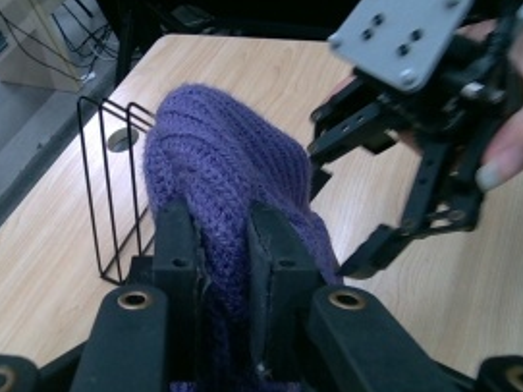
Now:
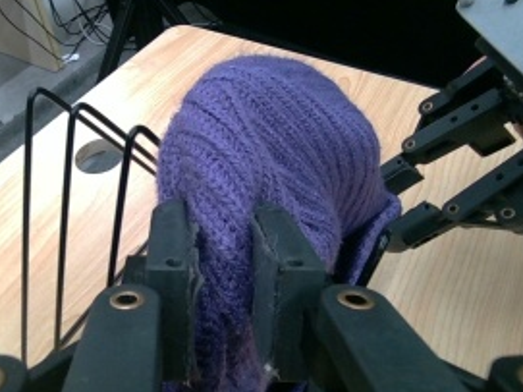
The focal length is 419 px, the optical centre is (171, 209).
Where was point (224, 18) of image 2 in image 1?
[215, 12]
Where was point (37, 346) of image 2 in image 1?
[105, 256]
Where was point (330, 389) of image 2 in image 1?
on the gripper
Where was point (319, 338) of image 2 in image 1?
on the gripper
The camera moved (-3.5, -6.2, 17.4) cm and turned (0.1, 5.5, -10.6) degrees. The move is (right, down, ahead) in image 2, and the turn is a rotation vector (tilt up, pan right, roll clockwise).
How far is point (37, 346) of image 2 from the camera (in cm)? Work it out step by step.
In image 1: (105, 256)
Lens distortion: small
With the camera's turn undone = (105, 256) rotated by (-0.1, -5.5, 10.6) degrees = (55, 241)
Shift in y = 241 - 346 = -105 px
Pixels from centre = 241 - 209 = 32 px
Depth = (focal length · move down - pixels from centre · move ahead) / shift = (419 · (-6.2) - 32 · 17.4) / (-105) = (-2597.8 - 556.8) / (-105) = -3154.6 / (-105) = 30.0 cm
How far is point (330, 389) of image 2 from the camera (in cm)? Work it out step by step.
In image 1: it moves with the camera, so can't triangulate
Depth ≈ 6.5 cm
